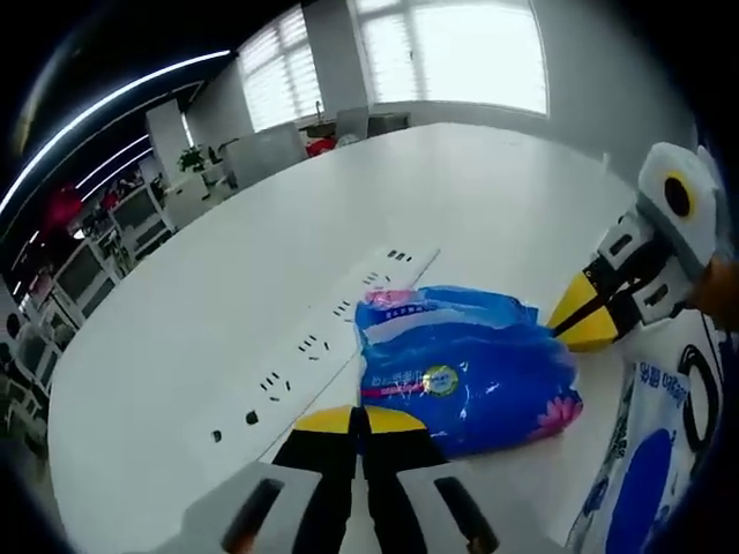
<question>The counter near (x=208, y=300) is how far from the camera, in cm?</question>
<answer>About 25.0 cm.</answer>
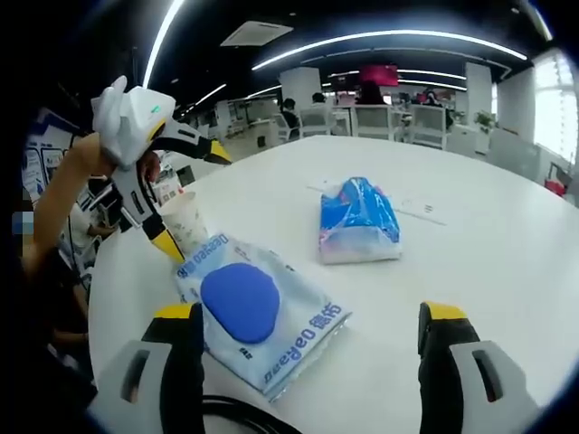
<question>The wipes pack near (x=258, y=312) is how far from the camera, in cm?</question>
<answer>About 16.2 cm.</answer>
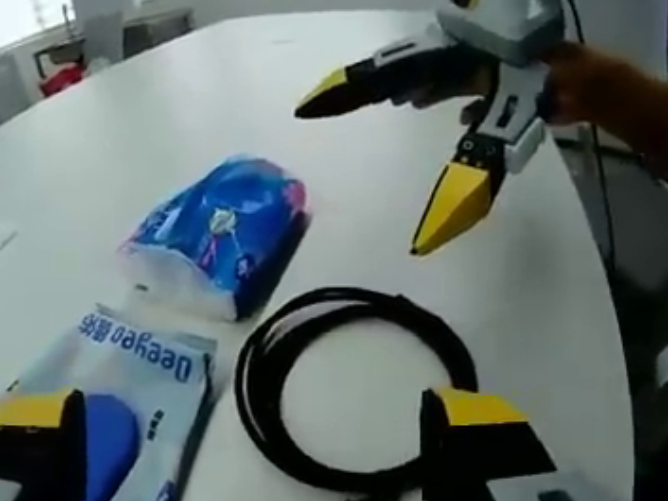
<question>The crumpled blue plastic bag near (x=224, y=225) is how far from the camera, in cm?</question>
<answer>About 26.7 cm.</answer>
